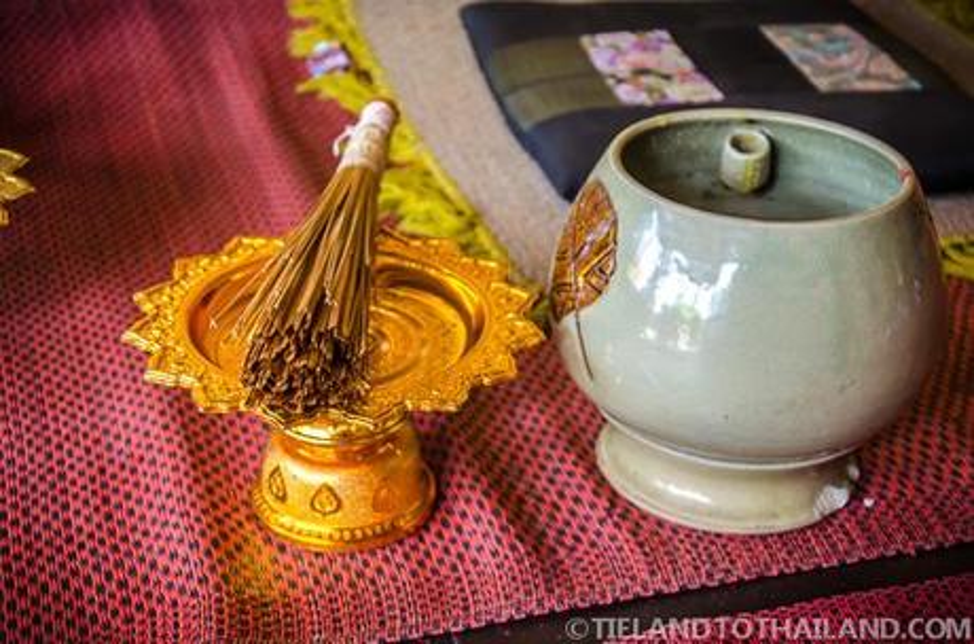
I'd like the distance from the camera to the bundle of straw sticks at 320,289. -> The photo places the bundle of straw sticks at 320,289 at a depth of 102.5 centimeters.
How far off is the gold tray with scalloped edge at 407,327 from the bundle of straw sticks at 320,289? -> The Euclidean distance from the bundle of straw sticks at 320,289 to the gold tray with scalloped edge at 407,327 measures 11.0 centimeters.
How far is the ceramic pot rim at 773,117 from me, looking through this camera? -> By my estimate, the ceramic pot rim at 773,117 is 110.3 centimeters from the camera.
